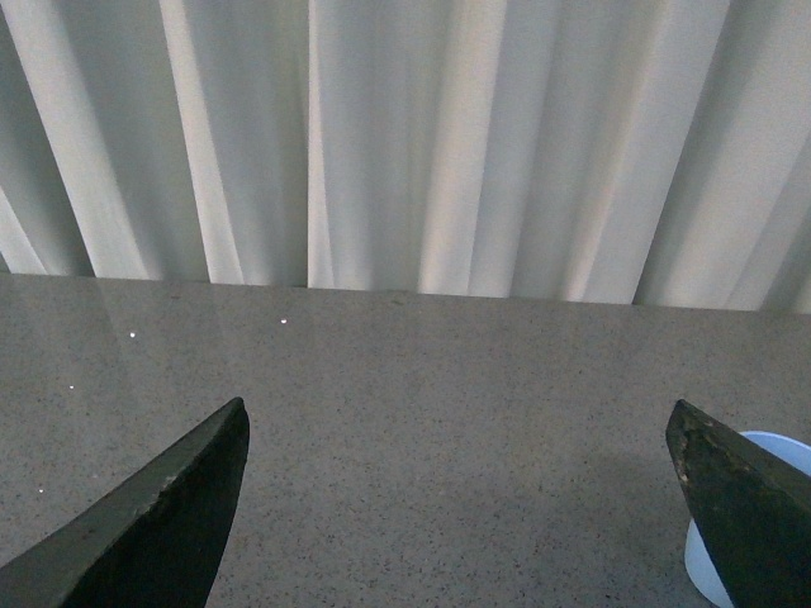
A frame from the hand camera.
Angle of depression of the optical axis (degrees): 30
